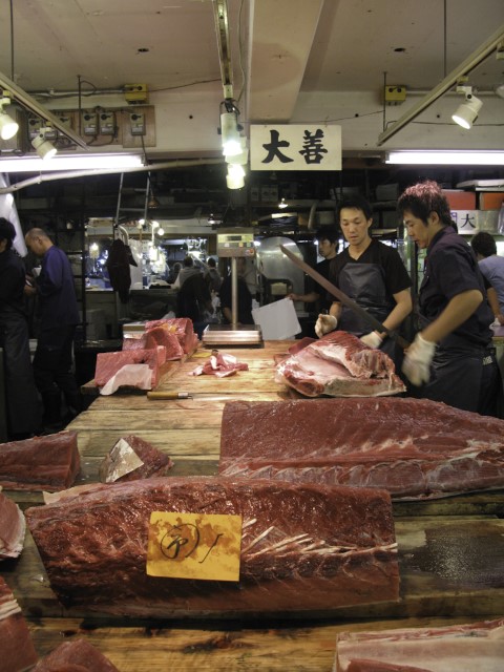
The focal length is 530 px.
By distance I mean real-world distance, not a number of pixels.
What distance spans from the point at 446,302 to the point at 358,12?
12.4 feet

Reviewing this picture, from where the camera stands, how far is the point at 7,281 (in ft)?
23.1

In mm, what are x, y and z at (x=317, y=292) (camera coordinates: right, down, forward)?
(1186, -787, 9562)

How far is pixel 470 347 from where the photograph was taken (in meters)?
3.84

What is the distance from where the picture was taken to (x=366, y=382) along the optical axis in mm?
3375

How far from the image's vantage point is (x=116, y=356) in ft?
13.7

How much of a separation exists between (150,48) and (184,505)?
6681 mm

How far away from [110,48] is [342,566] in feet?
23.0

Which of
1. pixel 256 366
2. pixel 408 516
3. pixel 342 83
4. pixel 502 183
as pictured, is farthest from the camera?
pixel 502 183

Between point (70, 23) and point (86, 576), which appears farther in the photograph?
point (70, 23)

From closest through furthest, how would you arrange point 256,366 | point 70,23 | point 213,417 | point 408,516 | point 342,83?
1. point 408,516
2. point 213,417
3. point 256,366
4. point 70,23
5. point 342,83

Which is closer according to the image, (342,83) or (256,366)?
(256,366)

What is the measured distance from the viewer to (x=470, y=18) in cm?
594

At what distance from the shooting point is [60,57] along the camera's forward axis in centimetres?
691

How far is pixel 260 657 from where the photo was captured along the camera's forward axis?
1.30 metres

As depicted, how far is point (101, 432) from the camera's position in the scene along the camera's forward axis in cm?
292

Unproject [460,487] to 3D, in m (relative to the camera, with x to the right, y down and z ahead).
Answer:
(0.81, 0.59, 2.05)

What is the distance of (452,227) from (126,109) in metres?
6.09

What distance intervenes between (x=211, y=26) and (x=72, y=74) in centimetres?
252

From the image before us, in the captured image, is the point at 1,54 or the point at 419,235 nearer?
the point at 419,235

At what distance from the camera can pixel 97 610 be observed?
1467 mm

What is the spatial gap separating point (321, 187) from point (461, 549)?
11.6 metres

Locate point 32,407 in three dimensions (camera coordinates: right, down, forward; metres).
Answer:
(-3.00, 0.98, 7.21)
